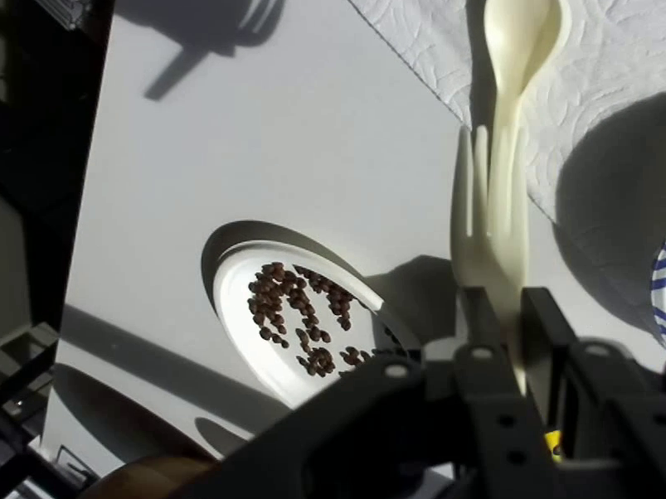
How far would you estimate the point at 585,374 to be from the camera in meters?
0.115

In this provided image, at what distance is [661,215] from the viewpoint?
281mm

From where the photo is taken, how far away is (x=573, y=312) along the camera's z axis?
347 mm

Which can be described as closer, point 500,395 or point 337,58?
point 500,395

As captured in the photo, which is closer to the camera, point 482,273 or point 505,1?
point 482,273

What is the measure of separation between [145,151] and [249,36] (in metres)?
0.170

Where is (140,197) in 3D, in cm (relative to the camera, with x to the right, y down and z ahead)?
(-16.3, -4.4, 54.2)

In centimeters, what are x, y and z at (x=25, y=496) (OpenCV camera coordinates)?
(-73.0, 59.2, 153.8)

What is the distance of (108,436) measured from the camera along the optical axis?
1075 mm

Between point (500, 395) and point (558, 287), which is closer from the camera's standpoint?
point (500, 395)

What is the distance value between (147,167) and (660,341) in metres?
0.397

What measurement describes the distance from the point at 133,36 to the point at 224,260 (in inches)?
6.79

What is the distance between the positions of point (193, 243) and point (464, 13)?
1.092 feet

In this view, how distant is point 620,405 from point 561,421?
0.116ft

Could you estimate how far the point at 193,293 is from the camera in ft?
1.954

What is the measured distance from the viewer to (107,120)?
0.500m

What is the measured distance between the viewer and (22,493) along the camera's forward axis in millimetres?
1538

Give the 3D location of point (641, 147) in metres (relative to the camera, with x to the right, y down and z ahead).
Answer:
(0.142, -0.047, 0.267)

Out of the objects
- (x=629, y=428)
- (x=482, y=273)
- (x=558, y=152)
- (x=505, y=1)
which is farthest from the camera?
(x=558, y=152)

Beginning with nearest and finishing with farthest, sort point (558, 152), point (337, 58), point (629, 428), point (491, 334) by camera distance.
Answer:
point (629, 428)
point (491, 334)
point (558, 152)
point (337, 58)

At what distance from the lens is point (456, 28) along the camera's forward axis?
28.6 centimetres

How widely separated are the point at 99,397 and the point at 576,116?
0.873m

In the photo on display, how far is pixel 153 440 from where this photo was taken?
95.0cm
